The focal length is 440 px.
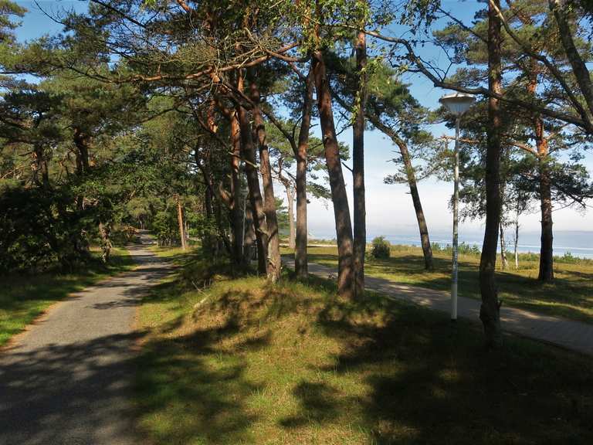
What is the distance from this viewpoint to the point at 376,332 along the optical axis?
7.57 m

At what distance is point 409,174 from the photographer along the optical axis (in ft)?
72.0

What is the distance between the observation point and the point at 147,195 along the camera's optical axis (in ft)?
75.3

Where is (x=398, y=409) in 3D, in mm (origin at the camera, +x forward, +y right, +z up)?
(4973, 1154, -2104)

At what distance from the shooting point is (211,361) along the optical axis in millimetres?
6832

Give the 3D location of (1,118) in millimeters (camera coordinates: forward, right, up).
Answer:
(17156, -11497, 4043)

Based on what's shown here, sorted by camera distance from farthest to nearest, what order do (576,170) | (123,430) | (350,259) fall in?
(576,170), (350,259), (123,430)

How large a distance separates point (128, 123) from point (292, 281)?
6.74 m

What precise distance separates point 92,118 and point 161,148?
8.03 meters

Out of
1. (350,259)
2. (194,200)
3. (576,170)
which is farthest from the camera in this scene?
(194,200)

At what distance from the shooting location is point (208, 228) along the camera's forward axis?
72.8 ft

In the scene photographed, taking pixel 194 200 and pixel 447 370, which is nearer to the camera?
pixel 447 370

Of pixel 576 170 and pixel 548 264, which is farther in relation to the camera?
pixel 548 264

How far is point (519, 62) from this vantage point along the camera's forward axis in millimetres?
6480

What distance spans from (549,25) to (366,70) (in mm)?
2491

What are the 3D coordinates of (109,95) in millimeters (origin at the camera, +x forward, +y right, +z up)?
(11656, -4952, 3359)

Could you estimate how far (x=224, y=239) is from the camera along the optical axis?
21.0 m

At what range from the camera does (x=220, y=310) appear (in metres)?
9.47

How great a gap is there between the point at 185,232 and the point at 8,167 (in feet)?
61.6

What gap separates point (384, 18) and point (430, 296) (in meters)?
9.24

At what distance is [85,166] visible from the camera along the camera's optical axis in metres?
21.2

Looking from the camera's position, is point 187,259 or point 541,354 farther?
point 187,259

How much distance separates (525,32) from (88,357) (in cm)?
1026
